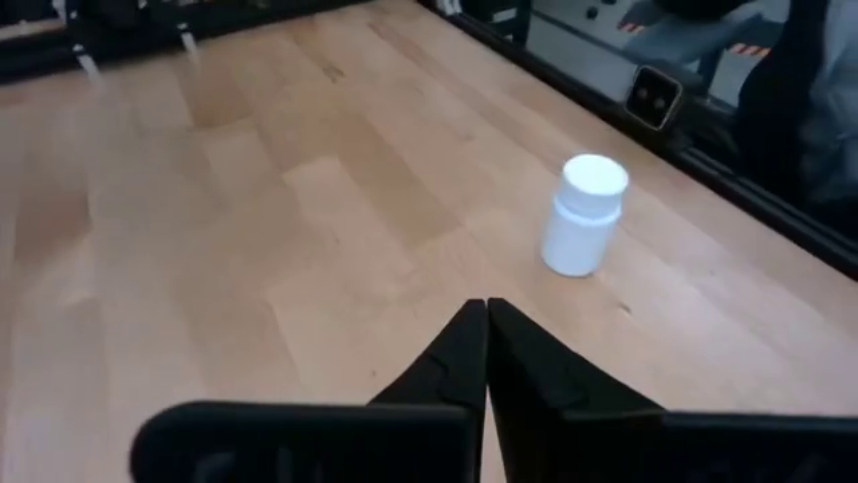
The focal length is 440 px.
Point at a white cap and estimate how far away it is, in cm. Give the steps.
Location: (594, 176)
Endpoints: (562, 180), (622, 192)
Span in the image = sqrt((622 - 562)^2 + (192 - 180)^2) = 61 px
Actual span: about 3.2 cm
Distance from the camera = focal length * actual span / span in the image = 440 * 3.2 / 61 = 23.1 cm
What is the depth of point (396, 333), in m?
0.254
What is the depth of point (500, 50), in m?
0.508
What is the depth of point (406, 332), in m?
0.255
